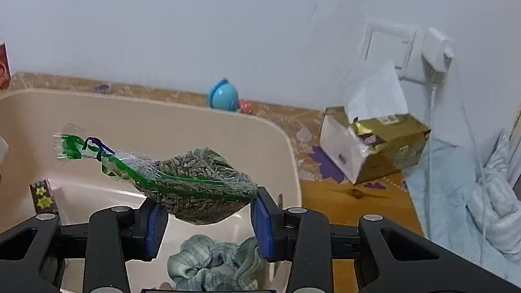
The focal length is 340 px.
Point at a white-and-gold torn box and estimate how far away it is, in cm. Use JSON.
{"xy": [374, 147], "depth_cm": 39.5}
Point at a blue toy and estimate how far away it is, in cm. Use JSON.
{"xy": [224, 94], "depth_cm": 49.5}
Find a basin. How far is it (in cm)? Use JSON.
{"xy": [138, 104], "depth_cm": 32.6}
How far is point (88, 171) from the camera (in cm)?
37.4
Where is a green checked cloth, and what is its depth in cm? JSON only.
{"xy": [213, 265], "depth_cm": 27.3}
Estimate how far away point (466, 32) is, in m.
0.467
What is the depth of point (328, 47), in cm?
53.7
